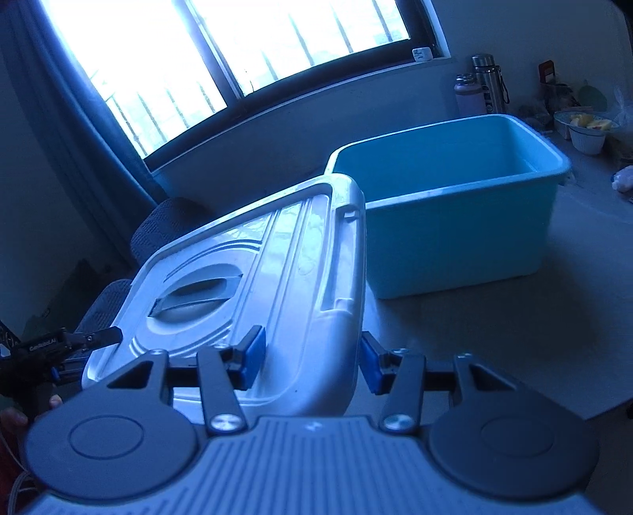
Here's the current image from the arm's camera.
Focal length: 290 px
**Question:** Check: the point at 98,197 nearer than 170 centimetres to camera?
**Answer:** yep

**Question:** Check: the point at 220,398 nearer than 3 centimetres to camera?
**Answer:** nope

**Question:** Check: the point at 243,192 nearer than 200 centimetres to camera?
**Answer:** yep

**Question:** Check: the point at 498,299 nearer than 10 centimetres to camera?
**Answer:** nope

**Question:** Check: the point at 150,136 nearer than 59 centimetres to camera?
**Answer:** nope

